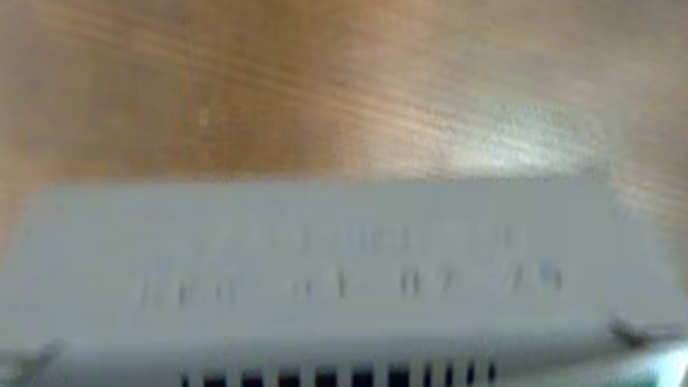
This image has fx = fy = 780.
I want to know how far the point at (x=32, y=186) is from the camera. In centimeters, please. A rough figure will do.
12
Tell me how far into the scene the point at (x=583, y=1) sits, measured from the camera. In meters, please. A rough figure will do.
0.11
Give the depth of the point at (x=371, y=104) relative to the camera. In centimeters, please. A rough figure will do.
11
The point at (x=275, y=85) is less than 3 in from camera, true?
No
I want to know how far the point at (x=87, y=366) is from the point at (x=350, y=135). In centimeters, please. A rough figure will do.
7
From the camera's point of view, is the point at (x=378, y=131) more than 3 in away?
Yes
